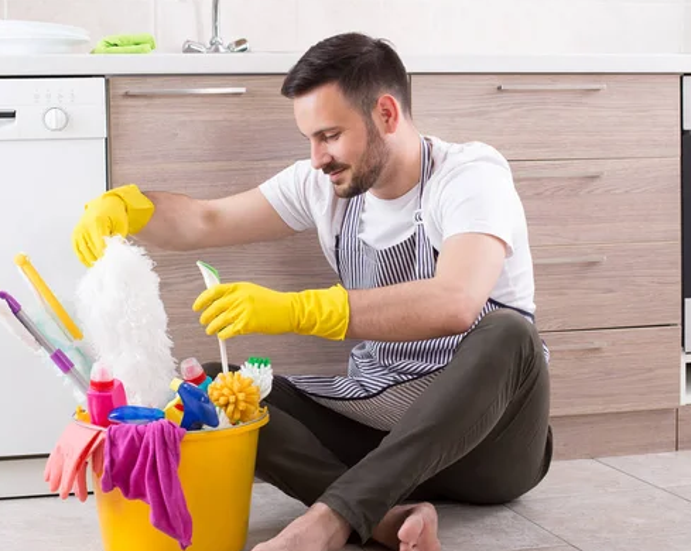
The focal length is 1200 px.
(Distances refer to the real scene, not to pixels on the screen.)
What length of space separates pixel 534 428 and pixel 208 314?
635mm

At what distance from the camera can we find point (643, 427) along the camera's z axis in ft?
8.97

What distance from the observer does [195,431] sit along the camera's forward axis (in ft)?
6.00

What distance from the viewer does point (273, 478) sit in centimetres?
211

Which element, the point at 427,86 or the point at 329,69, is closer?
the point at 329,69

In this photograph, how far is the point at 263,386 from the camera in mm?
1948

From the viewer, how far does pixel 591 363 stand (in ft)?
8.66

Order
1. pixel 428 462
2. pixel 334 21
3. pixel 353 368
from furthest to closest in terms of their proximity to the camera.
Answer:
pixel 334 21 → pixel 353 368 → pixel 428 462

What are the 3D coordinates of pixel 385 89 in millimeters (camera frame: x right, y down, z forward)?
(69, -326, 2115)

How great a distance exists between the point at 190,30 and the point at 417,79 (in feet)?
2.52

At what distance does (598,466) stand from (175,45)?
1438mm

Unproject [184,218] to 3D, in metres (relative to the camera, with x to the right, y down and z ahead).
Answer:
(-0.31, -0.11, 2.31)

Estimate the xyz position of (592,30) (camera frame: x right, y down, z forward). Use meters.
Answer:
(0.67, -0.67, 3.28)

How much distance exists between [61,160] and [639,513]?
4.22 feet

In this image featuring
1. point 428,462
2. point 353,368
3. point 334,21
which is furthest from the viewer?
point 334,21

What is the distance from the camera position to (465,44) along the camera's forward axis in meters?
3.20

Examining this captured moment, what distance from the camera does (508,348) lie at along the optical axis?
1.94 meters

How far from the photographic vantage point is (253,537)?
2118 mm

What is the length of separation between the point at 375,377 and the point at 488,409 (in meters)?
0.34

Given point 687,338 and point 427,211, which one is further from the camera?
point 687,338

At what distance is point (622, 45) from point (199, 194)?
1.44 meters

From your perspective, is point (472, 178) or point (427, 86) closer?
point (472, 178)

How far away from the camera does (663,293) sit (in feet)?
8.79
